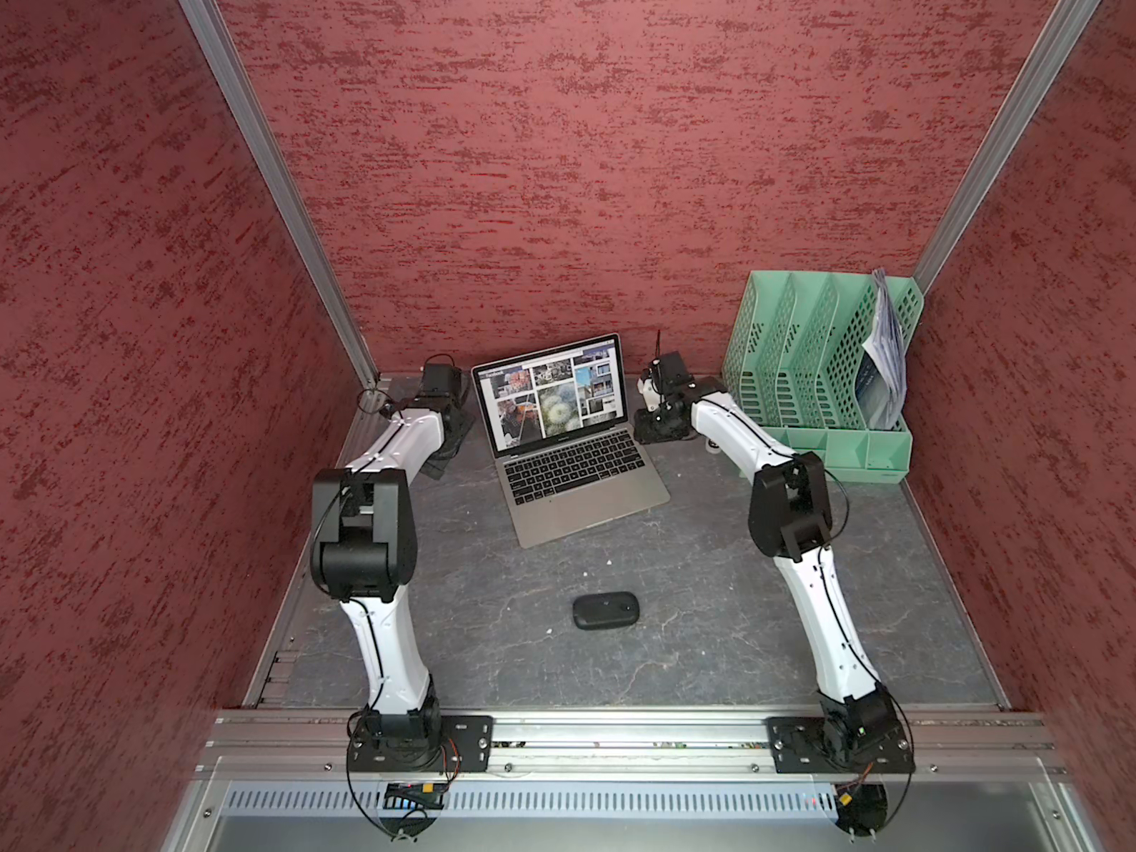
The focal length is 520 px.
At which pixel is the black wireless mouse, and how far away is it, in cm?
(599, 609), 86.8 cm
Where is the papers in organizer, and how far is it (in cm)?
(882, 378), 96.2 cm
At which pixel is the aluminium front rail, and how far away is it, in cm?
(583, 747), 77.1 cm
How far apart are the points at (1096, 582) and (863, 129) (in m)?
0.744
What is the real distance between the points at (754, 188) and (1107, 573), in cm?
76.6
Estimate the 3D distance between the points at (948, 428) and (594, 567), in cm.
72.4
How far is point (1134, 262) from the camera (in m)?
0.647
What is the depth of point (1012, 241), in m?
0.838
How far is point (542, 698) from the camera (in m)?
0.796
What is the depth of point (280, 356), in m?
0.924
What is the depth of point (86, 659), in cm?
57.5
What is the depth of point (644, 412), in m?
0.994
